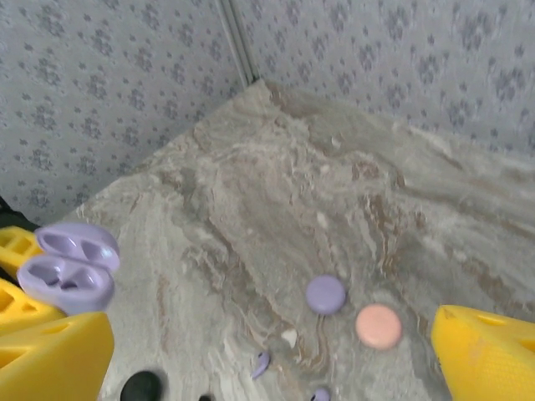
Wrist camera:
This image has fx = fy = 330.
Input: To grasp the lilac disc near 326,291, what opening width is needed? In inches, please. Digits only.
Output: 1.9
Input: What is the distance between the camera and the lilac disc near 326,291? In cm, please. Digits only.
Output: 40.0
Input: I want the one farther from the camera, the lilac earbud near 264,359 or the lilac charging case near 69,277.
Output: lilac earbud
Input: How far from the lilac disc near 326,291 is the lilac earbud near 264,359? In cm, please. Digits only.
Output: 10.8
